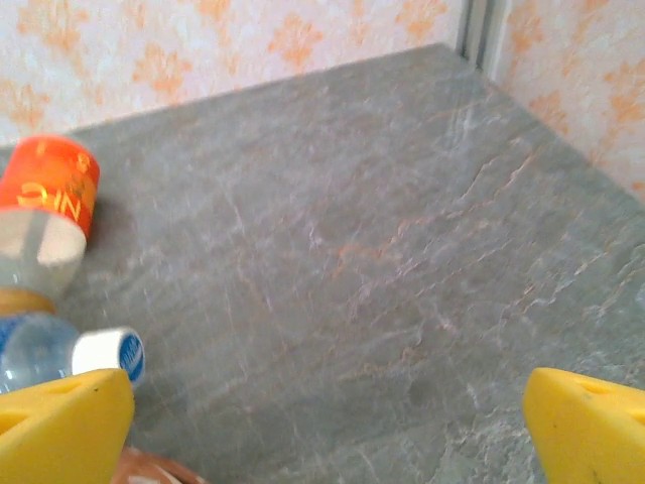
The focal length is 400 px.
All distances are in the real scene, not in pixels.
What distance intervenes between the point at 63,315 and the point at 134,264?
5.3 cm

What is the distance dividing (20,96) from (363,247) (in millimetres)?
375

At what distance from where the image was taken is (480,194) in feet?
0.957

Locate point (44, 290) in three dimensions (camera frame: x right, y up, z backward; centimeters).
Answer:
(-17.0, -3.2, -23.6)

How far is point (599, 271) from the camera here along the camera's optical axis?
238mm

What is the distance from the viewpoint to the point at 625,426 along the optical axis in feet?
0.213

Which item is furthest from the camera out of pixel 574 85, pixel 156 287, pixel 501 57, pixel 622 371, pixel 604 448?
pixel 501 57

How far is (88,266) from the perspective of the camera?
28.3 centimetres

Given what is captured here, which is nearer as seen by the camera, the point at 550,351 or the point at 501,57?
the point at 550,351

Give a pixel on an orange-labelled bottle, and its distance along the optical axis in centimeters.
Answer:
(45, 193), 25.8 centimeters

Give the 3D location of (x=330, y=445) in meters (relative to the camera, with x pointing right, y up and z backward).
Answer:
(0.002, -0.100, -0.190)

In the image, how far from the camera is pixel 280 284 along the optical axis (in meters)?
0.255

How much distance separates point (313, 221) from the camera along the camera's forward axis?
11.41 inches

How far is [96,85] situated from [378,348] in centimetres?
38.3

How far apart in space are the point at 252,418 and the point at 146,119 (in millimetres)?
339

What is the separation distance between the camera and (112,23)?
0.363 meters

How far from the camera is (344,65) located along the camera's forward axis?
0.448m

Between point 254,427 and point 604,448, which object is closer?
point 604,448
